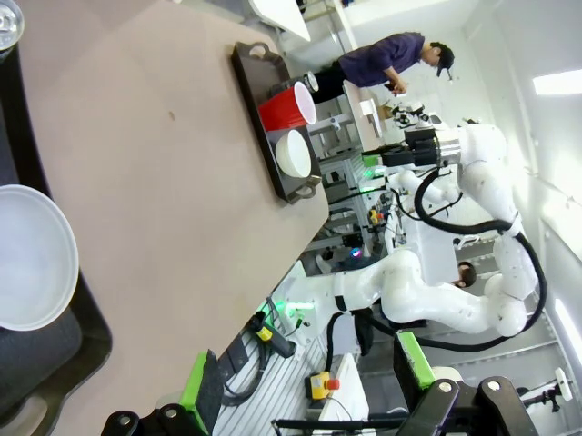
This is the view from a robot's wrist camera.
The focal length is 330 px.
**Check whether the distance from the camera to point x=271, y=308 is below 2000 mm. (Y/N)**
Y.

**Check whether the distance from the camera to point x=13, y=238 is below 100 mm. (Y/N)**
N.

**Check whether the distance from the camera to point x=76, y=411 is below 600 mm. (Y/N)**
Y.

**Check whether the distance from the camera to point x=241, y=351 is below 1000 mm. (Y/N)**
Y.

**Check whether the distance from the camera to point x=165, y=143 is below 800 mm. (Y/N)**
Y.

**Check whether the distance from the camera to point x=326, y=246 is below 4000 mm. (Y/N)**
Y.

